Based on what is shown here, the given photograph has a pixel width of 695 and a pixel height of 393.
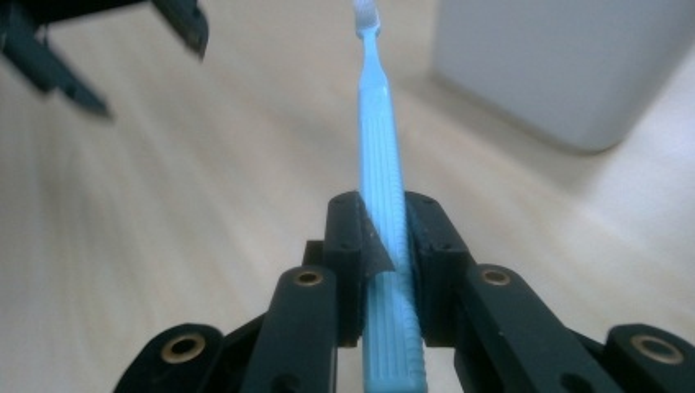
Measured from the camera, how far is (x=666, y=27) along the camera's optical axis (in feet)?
0.525

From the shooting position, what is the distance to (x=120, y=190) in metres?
0.212

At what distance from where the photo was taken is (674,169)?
0.688ft

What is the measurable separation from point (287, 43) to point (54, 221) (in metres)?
0.241

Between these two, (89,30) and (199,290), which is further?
(89,30)

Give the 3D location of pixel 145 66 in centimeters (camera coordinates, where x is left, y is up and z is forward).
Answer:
(18.1, 11.7, 31.8)

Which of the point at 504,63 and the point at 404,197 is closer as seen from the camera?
the point at 404,197

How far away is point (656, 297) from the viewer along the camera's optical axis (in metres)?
0.156

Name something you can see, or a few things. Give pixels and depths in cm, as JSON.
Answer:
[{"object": "toothbrush", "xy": [381, 164], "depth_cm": 10.4}]

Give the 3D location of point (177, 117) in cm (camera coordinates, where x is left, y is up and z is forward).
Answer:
(12.5, 5.9, 26.3)

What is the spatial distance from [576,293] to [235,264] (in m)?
0.159

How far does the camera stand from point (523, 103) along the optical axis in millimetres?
228

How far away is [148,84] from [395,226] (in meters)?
0.292

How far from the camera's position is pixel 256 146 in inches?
9.32

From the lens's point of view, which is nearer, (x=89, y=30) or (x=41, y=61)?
(x=41, y=61)

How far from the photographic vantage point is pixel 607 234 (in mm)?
179

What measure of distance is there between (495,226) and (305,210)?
10.2 centimetres

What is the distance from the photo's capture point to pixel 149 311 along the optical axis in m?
0.159
